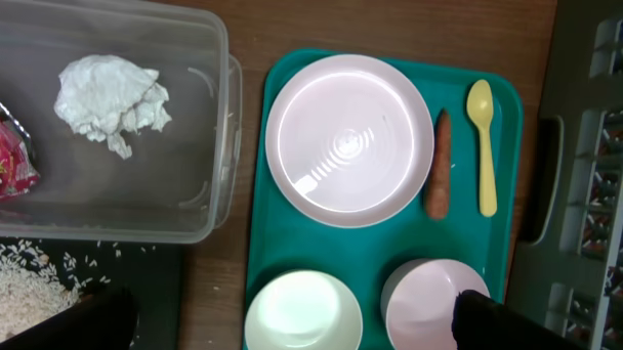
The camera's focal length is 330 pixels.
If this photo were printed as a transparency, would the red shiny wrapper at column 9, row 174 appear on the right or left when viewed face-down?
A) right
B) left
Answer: A
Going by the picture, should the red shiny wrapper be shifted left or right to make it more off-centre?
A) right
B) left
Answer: B
